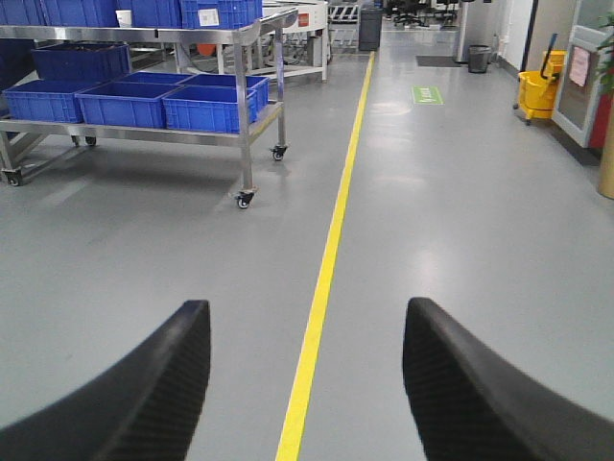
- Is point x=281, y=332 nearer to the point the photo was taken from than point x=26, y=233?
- Yes.
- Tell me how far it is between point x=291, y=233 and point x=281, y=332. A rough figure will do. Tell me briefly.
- Around 0.6 metres, point to point.
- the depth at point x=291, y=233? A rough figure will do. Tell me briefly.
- About 2.0 metres from the camera.
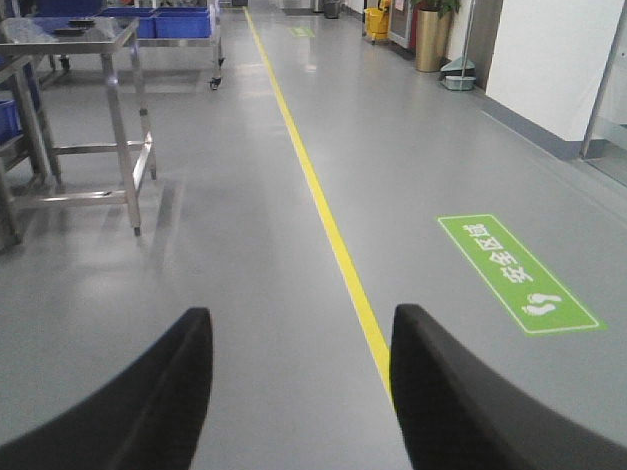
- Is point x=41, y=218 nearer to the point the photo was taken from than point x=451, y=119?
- Yes.
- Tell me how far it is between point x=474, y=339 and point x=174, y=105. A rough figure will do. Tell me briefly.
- Around 2.9 metres, point to point.
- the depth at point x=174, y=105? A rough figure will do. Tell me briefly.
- About 3.6 metres from the camera.
